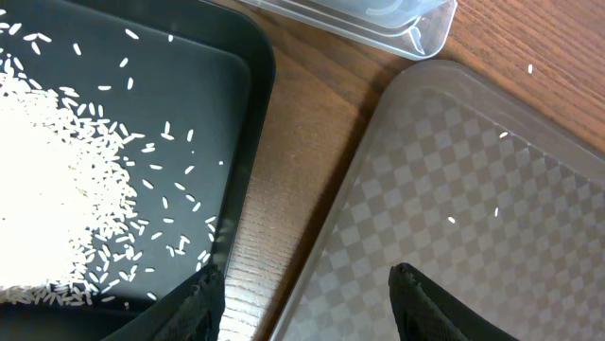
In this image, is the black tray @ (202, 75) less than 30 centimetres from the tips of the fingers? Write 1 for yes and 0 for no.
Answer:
1
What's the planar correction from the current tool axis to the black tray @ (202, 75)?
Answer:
5.9 centimetres left and 4.3 centimetres up
